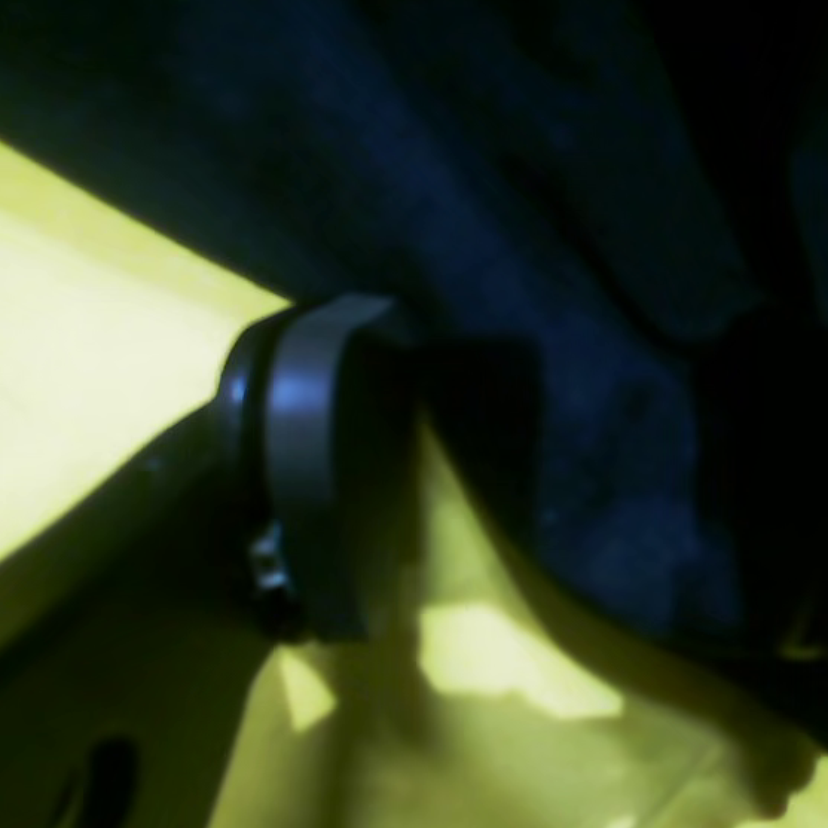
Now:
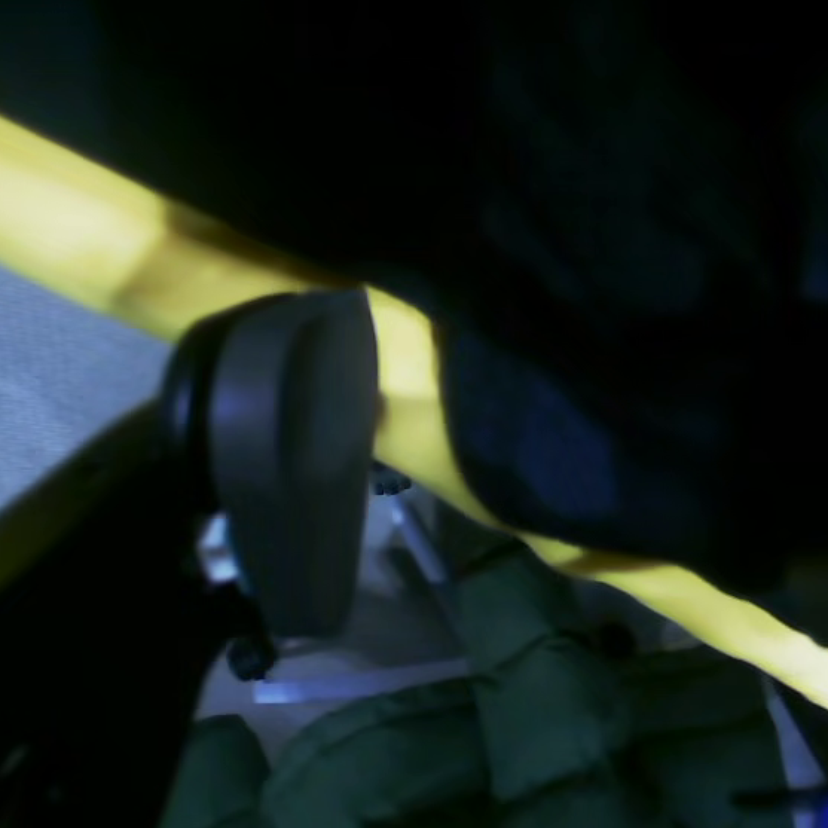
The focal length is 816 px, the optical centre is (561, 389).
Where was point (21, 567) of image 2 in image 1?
on the gripper
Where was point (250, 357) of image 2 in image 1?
on the gripper
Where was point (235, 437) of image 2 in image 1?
on the gripper
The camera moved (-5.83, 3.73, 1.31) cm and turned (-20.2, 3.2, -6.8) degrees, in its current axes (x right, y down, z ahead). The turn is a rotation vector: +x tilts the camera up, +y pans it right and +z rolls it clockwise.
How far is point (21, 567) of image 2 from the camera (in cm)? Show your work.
In image 1: it moves with the camera, so can't triangulate
Depth ≈ 6.2 cm
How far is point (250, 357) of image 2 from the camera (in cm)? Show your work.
In image 1: it moves with the camera, so can't triangulate
Depth ≈ 8.3 cm
